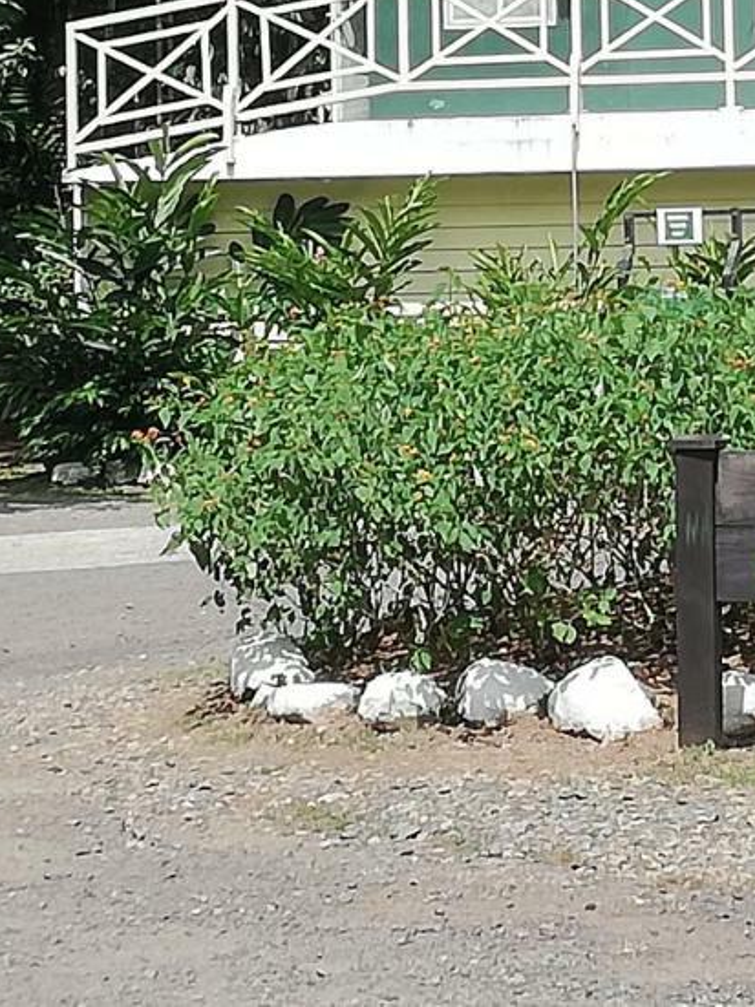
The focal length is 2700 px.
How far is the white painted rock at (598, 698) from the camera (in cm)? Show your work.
Opposite edges: (546, 714), (661, 714)
Physical size ~ 33.5 cm
Size in pixels = 661 - 546 = 115 px
Distance from the camera = focal length * physical size / size in pixels = 2700 * 33.5 / 115 = 786.5 cm
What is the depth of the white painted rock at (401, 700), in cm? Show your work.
Opposite edges: (357, 703), (447, 697)
Physical size ~ 27.1 cm
Size in pixels = sqrt((447 - 357)**2 + (703 - 697)**2) = 90 px
Distance from the camera = focal length * physical size / size in pixels = 2700 * 27.1 / 90 = 813.0 cm
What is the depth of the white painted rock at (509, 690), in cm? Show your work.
Opposite edges: (454, 690), (551, 690)
Physical size ~ 29.0 cm
Size in pixels = 551 - 454 = 97 px
Distance from the camera = focal length * physical size / size in pixels = 2700 * 29.0 / 97 = 807.2 cm
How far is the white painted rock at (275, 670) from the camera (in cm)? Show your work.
Opposite edges: (228, 689), (307, 660)
Physical size ~ 26.8 cm
Size in pixels = sqrt((307 - 228)**2 + (689 - 660)**2) = 84 px
Distance from the camera = focal length * physical size / size in pixels = 2700 * 26.8 / 84 = 861.4 cm
